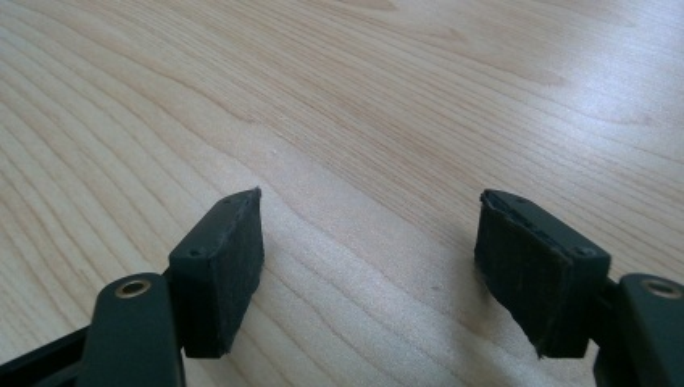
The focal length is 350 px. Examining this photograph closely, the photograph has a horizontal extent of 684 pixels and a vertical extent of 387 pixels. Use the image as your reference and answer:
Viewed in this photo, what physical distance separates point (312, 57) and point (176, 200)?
0.272 feet

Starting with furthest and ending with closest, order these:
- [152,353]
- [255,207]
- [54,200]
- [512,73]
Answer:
[512,73] → [54,200] → [255,207] → [152,353]

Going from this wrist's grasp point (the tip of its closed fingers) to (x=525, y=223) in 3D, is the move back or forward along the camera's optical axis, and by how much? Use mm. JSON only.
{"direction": "back", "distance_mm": 39}

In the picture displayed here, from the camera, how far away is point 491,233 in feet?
0.275

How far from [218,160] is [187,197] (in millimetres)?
17

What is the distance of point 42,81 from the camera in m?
0.146

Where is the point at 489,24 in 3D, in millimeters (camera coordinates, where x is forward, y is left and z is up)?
(164, -70, 79)

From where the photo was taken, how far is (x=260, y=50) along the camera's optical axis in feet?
0.509

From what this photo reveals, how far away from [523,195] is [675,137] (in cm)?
6.7

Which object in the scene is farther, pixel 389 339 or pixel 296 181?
pixel 296 181

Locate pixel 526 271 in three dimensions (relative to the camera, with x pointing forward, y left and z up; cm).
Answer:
(7.2, -3.8, -1.6)

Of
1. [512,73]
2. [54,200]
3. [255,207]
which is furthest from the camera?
[512,73]

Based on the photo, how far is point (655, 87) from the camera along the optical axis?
143 mm

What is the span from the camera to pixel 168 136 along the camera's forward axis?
13.1 cm

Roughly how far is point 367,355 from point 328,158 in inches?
2.58

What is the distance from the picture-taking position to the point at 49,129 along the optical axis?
133mm

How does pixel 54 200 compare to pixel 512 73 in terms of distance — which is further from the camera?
pixel 512 73

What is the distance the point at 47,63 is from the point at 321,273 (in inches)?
6.03

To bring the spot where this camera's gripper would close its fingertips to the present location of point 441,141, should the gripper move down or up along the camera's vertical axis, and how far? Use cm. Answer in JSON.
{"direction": "up", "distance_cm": 2.6}

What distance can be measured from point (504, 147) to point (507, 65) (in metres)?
0.046

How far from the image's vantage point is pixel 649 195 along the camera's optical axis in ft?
0.384

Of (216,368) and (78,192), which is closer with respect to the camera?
(216,368)

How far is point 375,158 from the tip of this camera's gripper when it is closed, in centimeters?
2.3

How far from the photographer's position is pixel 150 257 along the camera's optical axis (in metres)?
0.108

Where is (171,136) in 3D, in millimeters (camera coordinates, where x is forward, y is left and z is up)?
(131, 64, 21)

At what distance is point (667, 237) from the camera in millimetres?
109

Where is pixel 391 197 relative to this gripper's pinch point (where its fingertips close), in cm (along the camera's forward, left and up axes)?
(0.5, -0.8, 0.5)
